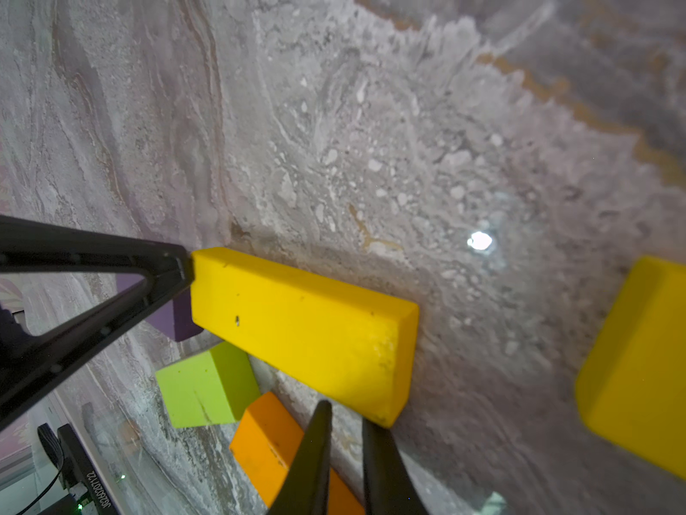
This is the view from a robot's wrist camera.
**Question:** distance from camera to point (141, 293)?
**Answer:** 4.1 inches, roughly.

**Question:** Give me the depth of point (81, 159).
**Answer:** Depth: 7.9 inches.

**Question:** Next, the distance between point (81, 159) and point (570, 200).
**Answer:** They're about 10.8 inches apart.

